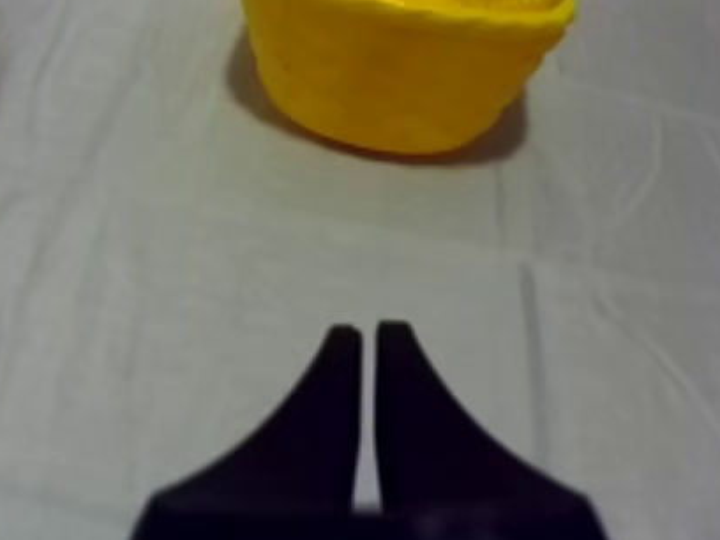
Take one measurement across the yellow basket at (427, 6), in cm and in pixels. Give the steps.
Real size ≈ 15.9 cm
Edges: (247, 20), (570, 20)
Size in pixels = 570 - 247 = 323 px
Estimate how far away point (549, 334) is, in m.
0.325
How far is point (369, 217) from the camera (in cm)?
34.7
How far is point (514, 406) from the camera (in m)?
0.293
